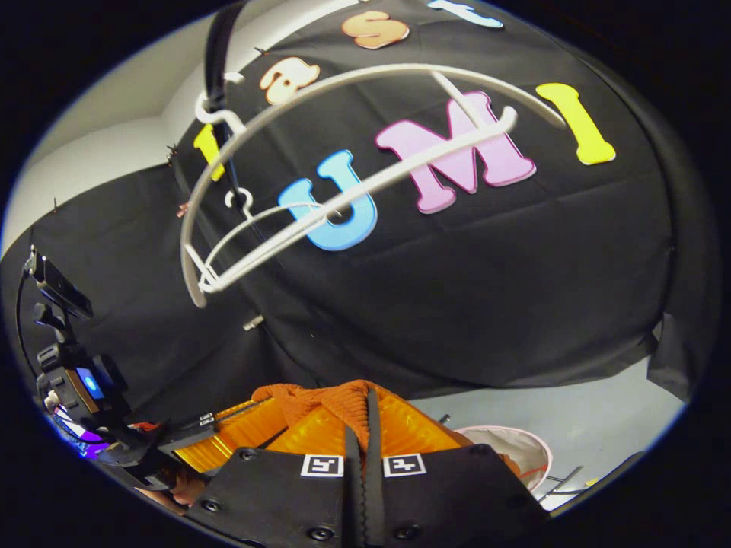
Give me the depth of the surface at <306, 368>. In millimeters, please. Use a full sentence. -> Seen from the camera, the surface at <306, 368> lies at a depth of 1106 millimeters.
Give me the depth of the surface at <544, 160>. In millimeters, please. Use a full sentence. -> Seen from the camera, the surface at <544, 160> lies at a depth of 437 millimeters.
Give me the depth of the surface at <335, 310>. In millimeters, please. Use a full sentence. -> Seen from the camera, the surface at <335, 310> lies at a depth of 945 millimeters.
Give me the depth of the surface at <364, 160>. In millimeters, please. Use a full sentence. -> Seen from the camera, the surface at <364, 160> lies at a depth of 621 millimeters.
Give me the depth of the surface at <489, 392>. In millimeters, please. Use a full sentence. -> Seen from the camera, the surface at <489, 392> lies at a depth of 1066 millimeters.
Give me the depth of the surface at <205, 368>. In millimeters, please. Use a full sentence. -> Seen from the camera, the surface at <205, 368> lies at a depth of 954 millimeters.
